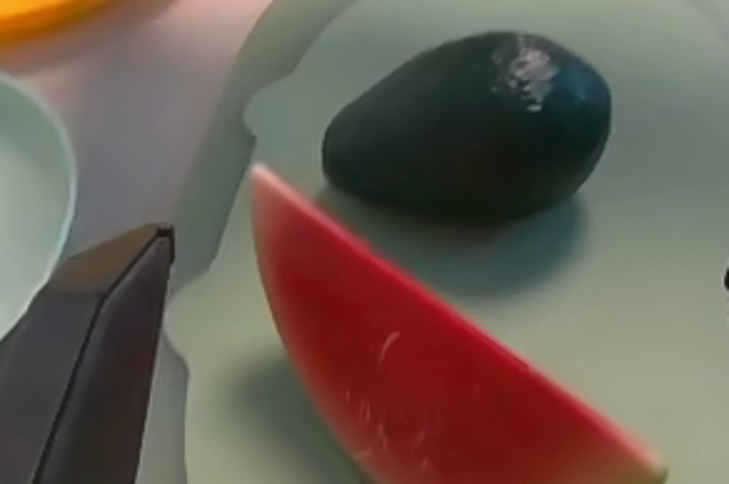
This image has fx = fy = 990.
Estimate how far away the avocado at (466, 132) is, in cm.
31.6
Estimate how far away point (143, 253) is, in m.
0.114
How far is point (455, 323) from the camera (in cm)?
21.7
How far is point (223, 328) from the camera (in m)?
0.306
